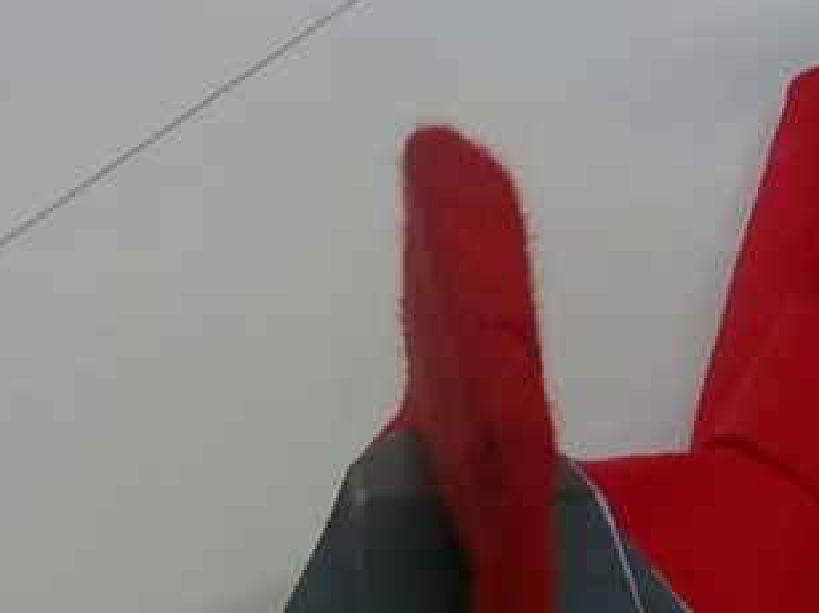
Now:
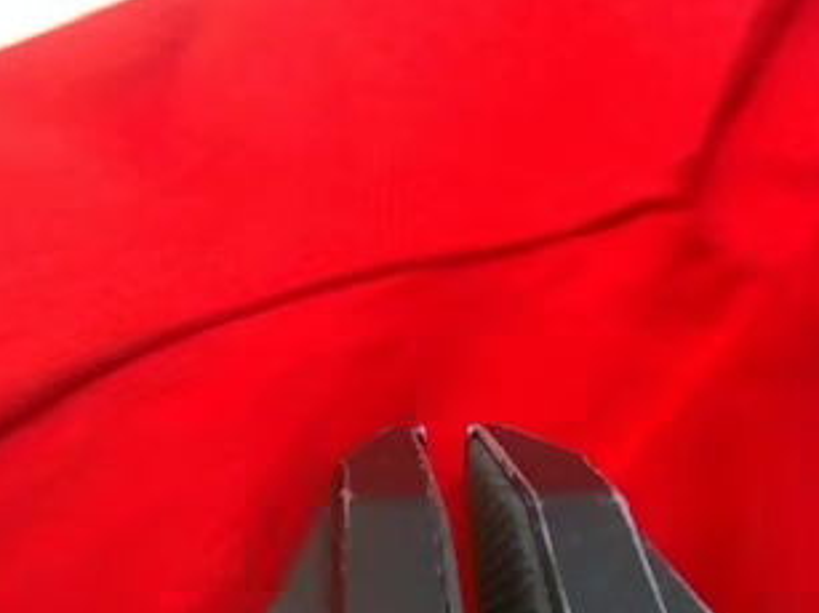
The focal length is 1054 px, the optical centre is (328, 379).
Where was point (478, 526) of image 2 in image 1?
moved
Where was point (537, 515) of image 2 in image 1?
moved
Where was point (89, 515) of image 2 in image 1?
out of view
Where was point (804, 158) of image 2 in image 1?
out of view
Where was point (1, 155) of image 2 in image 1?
out of view
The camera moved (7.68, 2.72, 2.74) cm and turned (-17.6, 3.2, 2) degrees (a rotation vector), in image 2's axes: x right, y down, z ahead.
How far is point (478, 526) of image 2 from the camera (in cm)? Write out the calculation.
In image 1: it moved, so can't triangulate
Estimated depth ≈ 8.8 cm
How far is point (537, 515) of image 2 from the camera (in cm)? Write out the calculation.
In image 1: it moved, so can't triangulate
Estimated depth ≈ 7.4 cm
